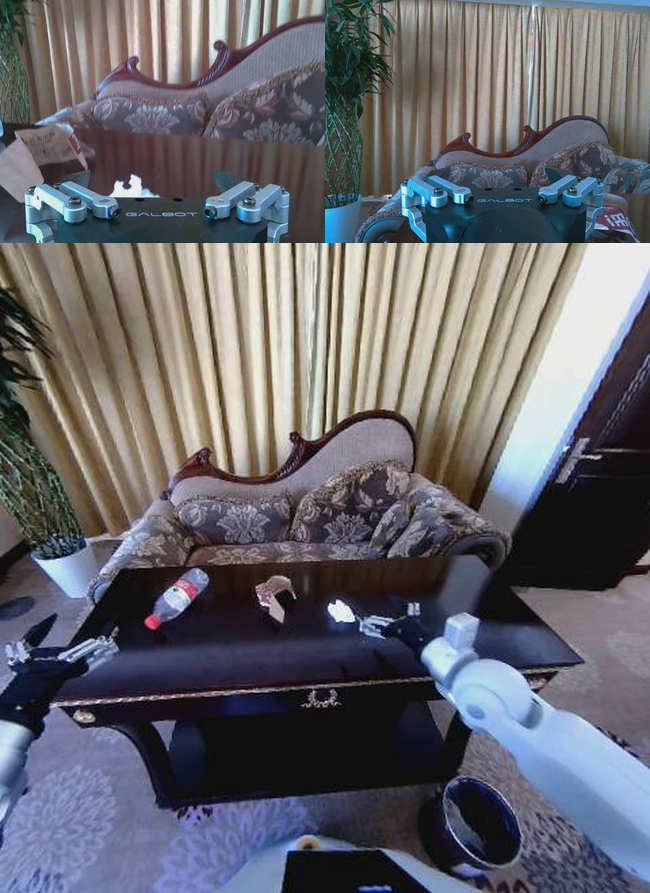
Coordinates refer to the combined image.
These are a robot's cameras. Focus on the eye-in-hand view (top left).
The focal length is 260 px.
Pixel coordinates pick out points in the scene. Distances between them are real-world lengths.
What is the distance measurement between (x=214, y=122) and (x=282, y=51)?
1.792 feet

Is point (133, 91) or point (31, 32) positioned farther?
point (31, 32)

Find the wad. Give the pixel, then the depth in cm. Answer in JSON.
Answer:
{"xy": [135, 189], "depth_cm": 35.2}

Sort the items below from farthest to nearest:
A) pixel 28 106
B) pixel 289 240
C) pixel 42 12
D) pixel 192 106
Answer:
pixel 42 12 > pixel 28 106 > pixel 192 106 > pixel 289 240

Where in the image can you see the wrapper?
(37, 154)

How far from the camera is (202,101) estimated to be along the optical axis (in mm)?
1505

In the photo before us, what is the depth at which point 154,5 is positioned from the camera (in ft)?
6.958

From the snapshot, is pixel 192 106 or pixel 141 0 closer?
pixel 192 106

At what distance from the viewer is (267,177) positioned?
1.206 feet

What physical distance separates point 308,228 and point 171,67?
2.048 metres

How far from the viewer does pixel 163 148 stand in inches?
18.53

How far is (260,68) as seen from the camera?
1.511 m

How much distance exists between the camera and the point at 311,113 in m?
1.276

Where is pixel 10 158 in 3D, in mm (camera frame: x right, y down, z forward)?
(-196, 49, 321)

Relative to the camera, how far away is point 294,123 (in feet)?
4.258

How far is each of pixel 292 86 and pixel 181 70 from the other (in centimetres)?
106.4

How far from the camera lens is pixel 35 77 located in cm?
261.0

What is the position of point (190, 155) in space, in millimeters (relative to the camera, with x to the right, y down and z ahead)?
(46, 57, 443)

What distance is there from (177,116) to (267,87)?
487 millimetres
